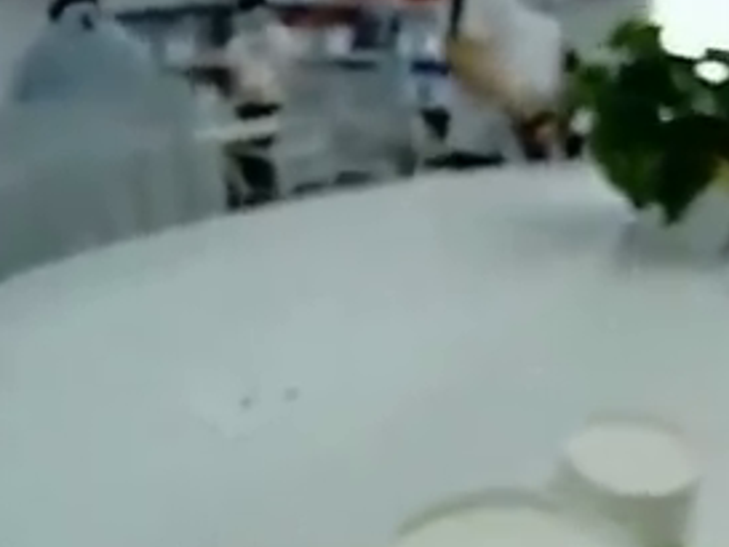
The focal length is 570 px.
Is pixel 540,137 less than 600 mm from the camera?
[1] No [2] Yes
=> 1
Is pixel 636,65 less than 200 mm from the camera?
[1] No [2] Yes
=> 1
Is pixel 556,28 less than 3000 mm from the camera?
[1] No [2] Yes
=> 2
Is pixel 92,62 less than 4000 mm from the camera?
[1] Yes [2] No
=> 1
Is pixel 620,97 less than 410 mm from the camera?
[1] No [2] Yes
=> 1
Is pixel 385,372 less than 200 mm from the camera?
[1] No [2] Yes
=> 1
